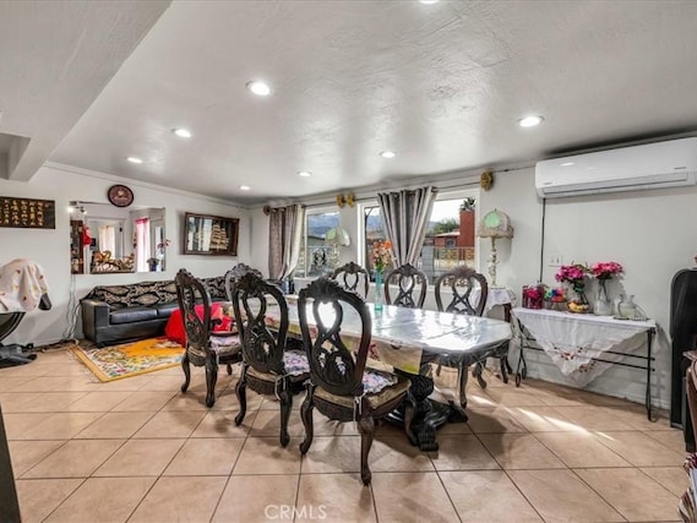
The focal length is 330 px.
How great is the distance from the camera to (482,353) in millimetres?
2005

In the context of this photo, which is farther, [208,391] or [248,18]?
[208,391]

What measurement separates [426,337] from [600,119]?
2069mm

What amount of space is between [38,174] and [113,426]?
3.59m

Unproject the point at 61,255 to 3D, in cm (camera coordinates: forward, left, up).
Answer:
(417, 377, 8)

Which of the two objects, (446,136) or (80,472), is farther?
(446,136)

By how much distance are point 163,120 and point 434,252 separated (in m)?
3.36

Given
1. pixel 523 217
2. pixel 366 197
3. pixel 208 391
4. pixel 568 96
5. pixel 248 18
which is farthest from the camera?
pixel 366 197

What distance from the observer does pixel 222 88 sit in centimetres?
203

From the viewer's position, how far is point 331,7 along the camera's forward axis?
4.47 feet

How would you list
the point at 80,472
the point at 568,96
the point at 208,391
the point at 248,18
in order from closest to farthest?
the point at 248,18
the point at 80,472
the point at 568,96
the point at 208,391

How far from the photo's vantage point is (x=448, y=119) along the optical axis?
2.49 m

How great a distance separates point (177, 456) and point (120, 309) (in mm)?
3105

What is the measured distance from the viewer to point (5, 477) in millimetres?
718

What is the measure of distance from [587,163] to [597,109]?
798 millimetres

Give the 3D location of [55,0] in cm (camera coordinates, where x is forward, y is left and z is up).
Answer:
(110, 102, 91)

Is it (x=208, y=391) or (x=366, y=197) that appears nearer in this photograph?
(x=208, y=391)

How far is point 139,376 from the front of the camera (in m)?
3.16

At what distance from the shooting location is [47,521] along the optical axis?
4.74 feet

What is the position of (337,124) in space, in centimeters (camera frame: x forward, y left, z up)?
(259, 9, 107)

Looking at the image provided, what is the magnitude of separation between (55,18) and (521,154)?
3503 millimetres

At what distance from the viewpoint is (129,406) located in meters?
2.56

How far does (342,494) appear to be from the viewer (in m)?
1.70
